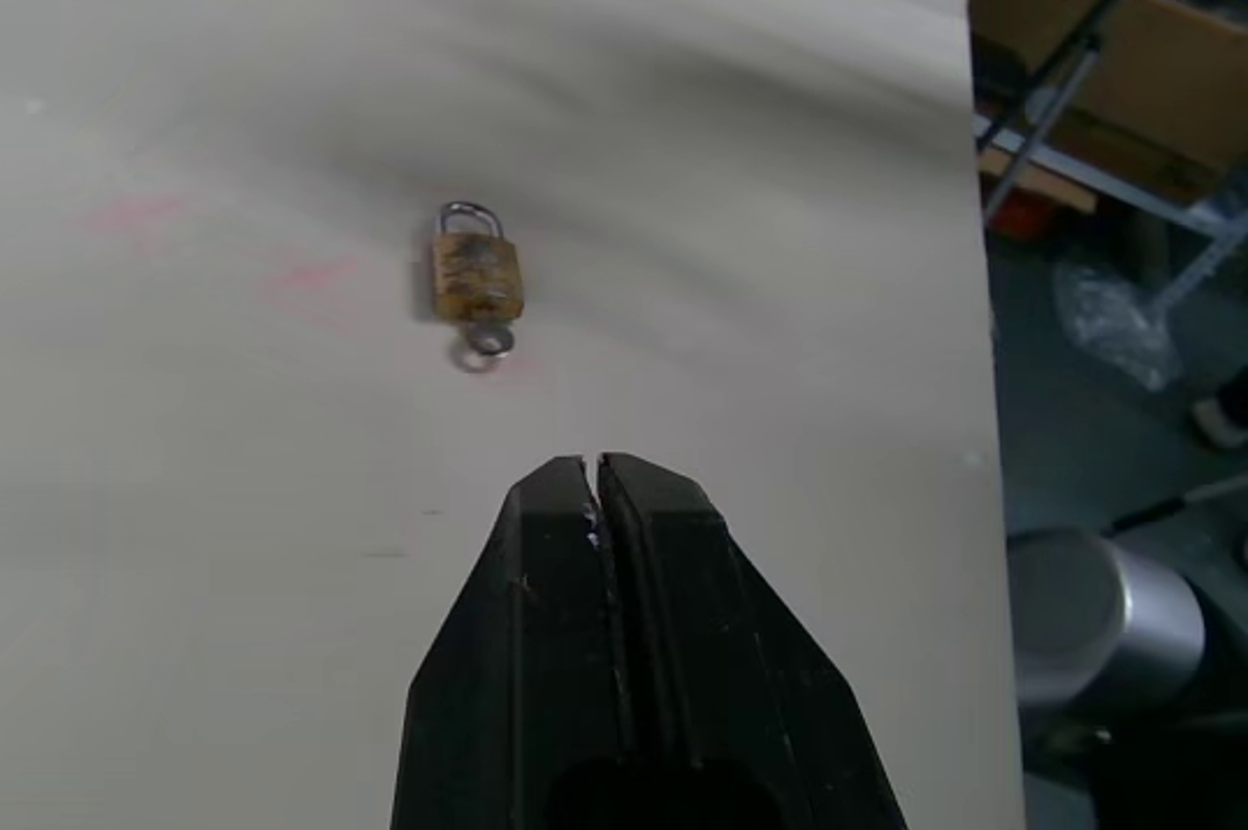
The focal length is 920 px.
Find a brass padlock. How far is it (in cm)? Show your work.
Position in the image: (476, 272)
Edges: (434, 264), (518, 264)
Apparent size = 518 - 434 = 84 px
Actual size: about 2.2 cm
Depth = focal length * actual size / apparent size = 920 * 2.2 / 84 = 24.1 cm
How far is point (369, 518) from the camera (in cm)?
19.5
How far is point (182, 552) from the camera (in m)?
0.18
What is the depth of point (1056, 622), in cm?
39.4
